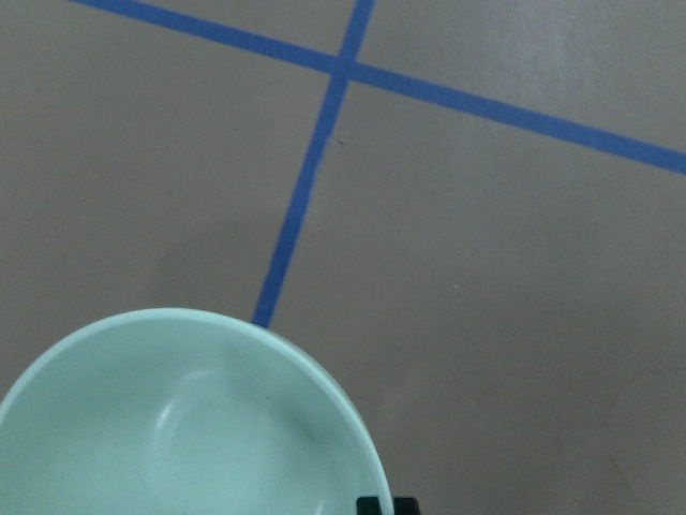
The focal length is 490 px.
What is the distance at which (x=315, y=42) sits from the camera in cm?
27.6

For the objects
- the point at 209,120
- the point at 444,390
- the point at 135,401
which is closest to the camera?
the point at 135,401

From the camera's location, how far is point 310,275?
265mm

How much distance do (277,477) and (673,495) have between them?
18.9cm

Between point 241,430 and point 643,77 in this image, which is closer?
point 241,430

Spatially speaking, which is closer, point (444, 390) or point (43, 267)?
point (444, 390)

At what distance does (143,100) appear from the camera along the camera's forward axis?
286 mm

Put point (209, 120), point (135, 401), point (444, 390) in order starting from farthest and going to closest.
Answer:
point (209, 120)
point (444, 390)
point (135, 401)

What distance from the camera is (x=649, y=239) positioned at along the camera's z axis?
24.6cm

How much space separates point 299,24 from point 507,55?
0.116 metres

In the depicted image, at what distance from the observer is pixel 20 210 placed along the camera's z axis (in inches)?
11.38

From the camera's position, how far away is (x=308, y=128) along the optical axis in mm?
273

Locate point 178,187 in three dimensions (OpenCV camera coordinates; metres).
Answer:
(-0.093, -0.039, 0.279)

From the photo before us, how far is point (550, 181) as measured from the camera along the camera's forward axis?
25.5cm

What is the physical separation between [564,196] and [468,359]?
97 mm

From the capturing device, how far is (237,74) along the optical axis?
11.05 inches

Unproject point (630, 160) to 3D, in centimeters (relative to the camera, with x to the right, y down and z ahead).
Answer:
(14.6, -4.8, 25.0)

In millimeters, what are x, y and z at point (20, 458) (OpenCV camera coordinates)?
(-113, 71, 172)

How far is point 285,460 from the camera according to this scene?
0.199 metres

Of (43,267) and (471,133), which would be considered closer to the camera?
(471,133)

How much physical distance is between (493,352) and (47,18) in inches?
12.72

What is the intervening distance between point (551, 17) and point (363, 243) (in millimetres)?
156

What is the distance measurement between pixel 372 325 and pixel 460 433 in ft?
0.227
